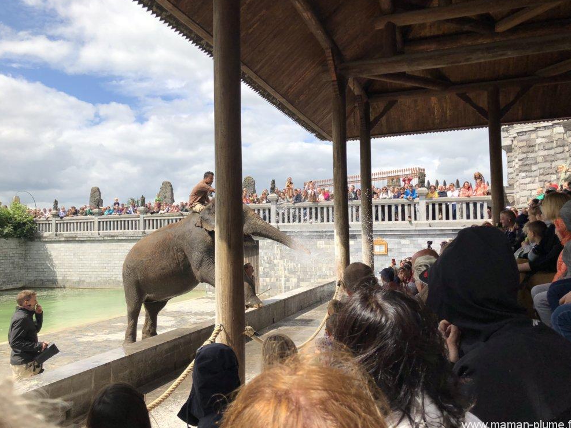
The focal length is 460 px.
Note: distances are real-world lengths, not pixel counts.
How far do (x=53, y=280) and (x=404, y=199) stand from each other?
24917 millimetres

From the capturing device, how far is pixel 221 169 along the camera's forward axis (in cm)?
411

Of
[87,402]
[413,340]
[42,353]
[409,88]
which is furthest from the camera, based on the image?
[409,88]

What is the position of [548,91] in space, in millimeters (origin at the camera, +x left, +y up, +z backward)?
(-5940, 2767, -10483)

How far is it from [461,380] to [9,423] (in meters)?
1.07

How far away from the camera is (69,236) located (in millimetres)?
30397

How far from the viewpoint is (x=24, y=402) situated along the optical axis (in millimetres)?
804

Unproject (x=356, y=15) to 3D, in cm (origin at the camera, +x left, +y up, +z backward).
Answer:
(-112, 316, -738)

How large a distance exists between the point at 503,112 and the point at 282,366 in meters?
10.1

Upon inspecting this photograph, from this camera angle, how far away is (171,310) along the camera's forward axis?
16.6 metres

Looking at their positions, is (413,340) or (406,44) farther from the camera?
(406,44)

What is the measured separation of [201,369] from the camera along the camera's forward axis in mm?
2101

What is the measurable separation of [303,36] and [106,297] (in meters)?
22.7

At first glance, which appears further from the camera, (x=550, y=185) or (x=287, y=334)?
(x=550, y=185)

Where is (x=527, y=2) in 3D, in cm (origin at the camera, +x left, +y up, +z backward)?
(-308, 269, -589)

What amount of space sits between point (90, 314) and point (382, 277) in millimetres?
18137

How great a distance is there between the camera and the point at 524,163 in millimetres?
21133

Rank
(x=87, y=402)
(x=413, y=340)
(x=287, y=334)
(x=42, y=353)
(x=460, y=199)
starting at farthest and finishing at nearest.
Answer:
(x=460, y=199) > (x=287, y=334) > (x=42, y=353) > (x=87, y=402) > (x=413, y=340)

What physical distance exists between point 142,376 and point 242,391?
16.4 feet

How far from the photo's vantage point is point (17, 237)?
1236 inches

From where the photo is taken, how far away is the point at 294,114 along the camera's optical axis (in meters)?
9.07

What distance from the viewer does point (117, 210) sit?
1202 inches

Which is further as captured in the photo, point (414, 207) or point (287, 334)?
point (414, 207)
